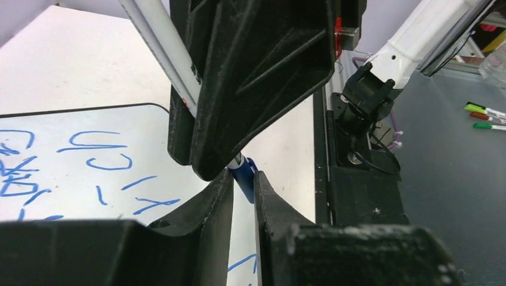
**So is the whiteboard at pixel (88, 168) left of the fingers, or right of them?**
Left

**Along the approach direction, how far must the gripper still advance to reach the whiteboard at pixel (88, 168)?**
3.3 in

